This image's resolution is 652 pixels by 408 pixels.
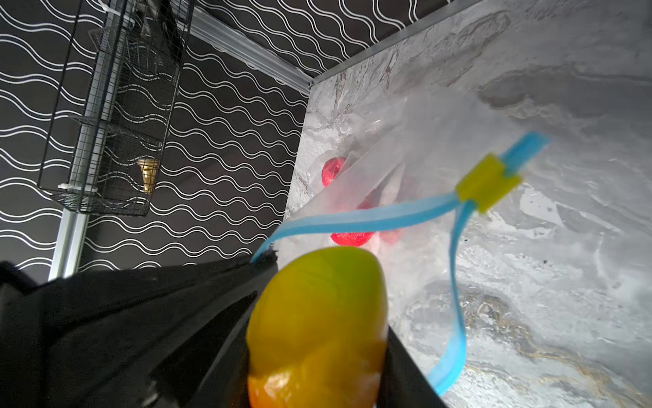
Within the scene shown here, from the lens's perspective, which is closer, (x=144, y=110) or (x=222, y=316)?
(x=222, y=316)

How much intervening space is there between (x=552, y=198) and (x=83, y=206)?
0.654 m

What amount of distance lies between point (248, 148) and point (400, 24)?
40.5 cm

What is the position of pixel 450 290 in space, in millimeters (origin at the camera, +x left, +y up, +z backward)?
(-146, -93, -244)

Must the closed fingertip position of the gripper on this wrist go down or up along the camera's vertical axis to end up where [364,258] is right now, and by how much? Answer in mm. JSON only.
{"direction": "up", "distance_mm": 30}

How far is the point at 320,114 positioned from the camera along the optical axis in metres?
0.525

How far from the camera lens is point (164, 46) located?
0.371 meters

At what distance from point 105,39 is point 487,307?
66.7 cm

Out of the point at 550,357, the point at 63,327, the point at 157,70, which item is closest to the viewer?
the point at 63,327

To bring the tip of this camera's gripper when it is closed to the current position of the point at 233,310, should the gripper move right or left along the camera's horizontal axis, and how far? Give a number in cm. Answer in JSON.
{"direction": "left", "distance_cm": 3.7}

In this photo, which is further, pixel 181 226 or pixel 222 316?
pixel 181 226

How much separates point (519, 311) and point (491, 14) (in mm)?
294

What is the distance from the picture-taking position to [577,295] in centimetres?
17.3

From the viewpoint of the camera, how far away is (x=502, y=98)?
23.5cm

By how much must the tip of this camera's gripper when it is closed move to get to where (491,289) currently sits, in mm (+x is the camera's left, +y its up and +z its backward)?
(-169, -31, -122)

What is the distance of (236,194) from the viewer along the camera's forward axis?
1.905 feet

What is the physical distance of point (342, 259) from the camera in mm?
81

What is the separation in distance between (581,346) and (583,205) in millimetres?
98

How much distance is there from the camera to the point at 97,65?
396 millimetres

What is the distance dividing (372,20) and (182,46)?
0.347 metres

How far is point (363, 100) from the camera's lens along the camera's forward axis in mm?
410

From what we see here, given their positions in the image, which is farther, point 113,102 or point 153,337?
point 113,102

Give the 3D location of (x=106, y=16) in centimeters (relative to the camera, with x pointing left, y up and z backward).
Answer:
(36.4, 29.7, -39.7)

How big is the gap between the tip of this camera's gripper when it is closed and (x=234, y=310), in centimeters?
3.8

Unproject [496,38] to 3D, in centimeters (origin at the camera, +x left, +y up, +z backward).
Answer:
(-20.1, 16.3, -25.0)

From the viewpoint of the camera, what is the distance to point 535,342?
187 mm

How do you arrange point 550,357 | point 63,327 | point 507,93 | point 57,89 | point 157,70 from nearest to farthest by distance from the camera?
point 63,327 → point 550,357 → point 507,93 → point 57,89 → point 157,70
